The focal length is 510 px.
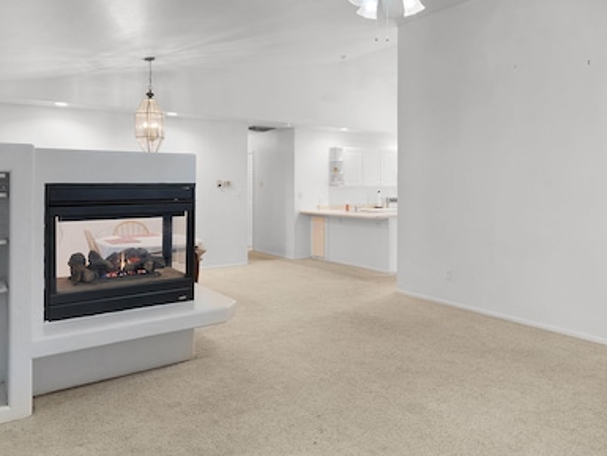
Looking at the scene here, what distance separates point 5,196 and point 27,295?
558mm

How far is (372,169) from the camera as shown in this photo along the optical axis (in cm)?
945

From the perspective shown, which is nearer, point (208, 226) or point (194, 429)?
point (194, 429)

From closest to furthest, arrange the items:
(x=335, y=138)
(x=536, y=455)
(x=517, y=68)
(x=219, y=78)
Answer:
(x=536, y=455), (x=517, y=68), (x=219, y=78), (x=335, y=138)

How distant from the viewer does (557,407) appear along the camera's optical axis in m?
2.82

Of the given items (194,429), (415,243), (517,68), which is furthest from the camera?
(415,243)

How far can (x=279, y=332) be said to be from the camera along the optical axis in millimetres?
4478

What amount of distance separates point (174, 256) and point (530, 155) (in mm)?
3104

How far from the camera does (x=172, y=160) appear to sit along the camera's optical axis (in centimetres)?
357

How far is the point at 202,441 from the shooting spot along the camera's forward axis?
2.66 meters

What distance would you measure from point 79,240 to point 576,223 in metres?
3.72

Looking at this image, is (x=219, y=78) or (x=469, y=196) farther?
(x=219, y=78)

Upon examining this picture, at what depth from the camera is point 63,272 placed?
331cm

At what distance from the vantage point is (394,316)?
490 centimetres

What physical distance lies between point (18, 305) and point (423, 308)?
353 centimetres

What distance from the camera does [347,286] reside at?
6.40 m

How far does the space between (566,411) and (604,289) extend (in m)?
1.53

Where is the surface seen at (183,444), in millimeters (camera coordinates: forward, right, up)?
(2642, -560, -1031)

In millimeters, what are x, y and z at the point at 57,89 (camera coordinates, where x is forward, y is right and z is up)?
(6588, -2993, 1728)

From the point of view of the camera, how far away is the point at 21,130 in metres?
6.86

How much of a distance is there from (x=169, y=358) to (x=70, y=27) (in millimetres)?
2784

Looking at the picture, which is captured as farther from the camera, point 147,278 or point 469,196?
point 469,196

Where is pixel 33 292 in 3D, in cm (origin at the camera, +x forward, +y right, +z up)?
(319, -153, -36)
